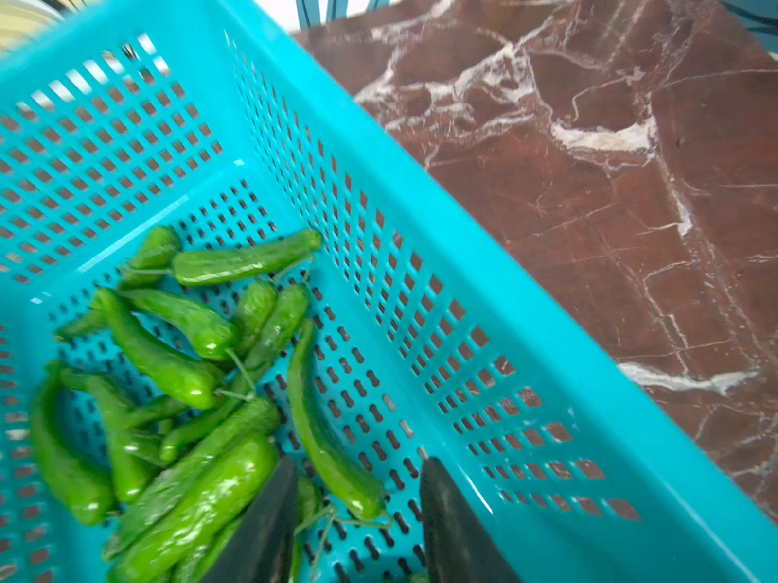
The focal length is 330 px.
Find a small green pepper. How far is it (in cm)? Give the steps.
Location: (233, 480)
Edges: (183, 497), (218, 531)
Span in pixels = sqrt((218 - 183)^2 + (531 - 497)^2) = 49 px
True span: about 2.2 cm
Distance = focal length * true span / span in pixels = 330 * 2.2 / 49 = 14.8 cm
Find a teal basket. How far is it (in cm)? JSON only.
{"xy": [165, 114], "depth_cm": 22.4}
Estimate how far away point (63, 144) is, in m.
0.203
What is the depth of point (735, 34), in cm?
24.2
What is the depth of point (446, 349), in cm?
13.1
